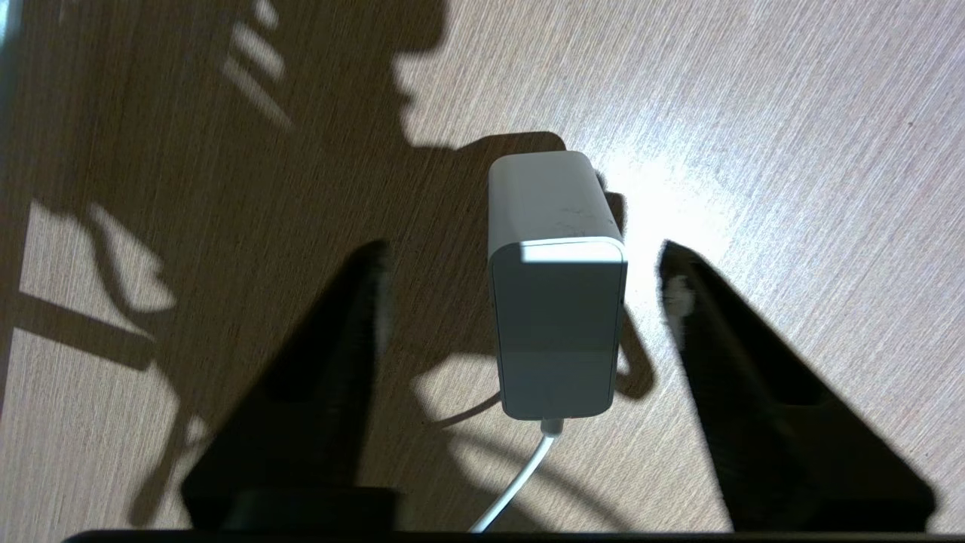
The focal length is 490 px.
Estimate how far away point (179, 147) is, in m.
0.148
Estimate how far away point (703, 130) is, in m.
0.137
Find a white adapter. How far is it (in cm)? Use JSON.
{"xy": [558, 255], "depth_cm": 9.4}
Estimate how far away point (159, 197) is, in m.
0.153
